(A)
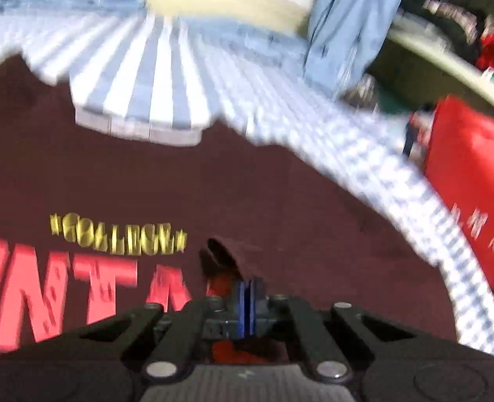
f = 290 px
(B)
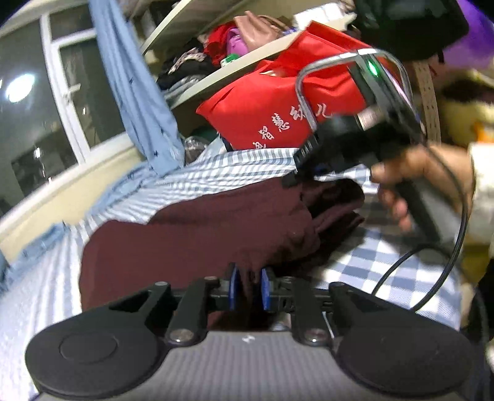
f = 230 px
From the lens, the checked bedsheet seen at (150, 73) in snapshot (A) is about 47.2 centimetres away.
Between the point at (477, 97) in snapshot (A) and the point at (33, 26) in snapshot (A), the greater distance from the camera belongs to the point at (477, 97) in snapshot (A).
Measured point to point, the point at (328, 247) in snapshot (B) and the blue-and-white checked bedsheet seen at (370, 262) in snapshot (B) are 5.2 centimetres apart.
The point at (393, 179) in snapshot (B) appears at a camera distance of 17.1 centimetres.
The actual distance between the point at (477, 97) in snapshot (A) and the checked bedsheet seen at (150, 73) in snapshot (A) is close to 114.8 centimetres.
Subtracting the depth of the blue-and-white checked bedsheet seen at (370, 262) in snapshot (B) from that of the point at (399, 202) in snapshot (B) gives -3.7 centimetres.
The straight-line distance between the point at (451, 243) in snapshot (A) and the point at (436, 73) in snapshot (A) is 102.4 centimetres.
